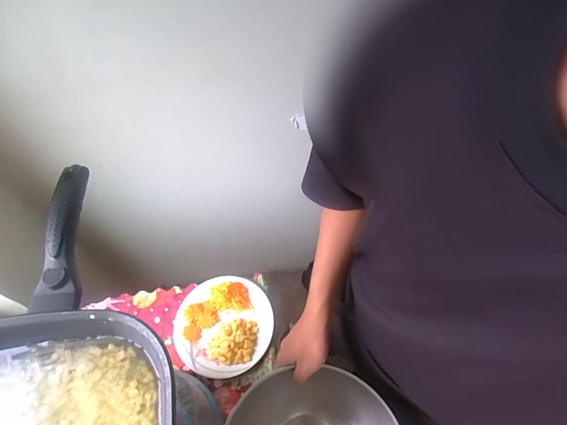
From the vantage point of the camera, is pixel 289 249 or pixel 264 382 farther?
pixel 289 249

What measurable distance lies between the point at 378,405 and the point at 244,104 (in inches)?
23.13

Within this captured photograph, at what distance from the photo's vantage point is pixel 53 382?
0.353 metres

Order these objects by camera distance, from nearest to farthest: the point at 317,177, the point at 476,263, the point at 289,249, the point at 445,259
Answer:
the point at 476,263 < the point at 445,259 < the point at 317,177 < the point at 289,249

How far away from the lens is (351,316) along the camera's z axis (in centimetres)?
47.0

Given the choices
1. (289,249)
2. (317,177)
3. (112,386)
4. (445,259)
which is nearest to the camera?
(445,259)

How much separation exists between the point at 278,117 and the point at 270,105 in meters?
0.052

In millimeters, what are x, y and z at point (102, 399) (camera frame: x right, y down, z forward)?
(-185, 191, 346)

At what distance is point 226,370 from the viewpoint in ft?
2.220

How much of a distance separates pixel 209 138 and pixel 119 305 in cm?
44.5

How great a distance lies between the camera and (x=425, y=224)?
245 mm

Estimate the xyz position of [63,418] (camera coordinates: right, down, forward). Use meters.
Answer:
(-0.218, 0.205, 0.336)

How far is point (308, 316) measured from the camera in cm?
45.4

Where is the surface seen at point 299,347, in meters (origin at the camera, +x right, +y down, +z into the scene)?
(0.021, 0.179, 0.450)

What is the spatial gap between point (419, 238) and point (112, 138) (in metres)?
0.741

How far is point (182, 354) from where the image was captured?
705mm

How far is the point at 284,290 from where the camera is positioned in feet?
4.848

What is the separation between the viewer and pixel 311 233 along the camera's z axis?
1.295 meters

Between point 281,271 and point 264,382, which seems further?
point 281,271

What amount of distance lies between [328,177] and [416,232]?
0.191 m

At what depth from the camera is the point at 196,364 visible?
2.262 ft

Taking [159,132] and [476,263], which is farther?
[159,132]

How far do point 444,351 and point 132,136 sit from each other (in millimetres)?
749
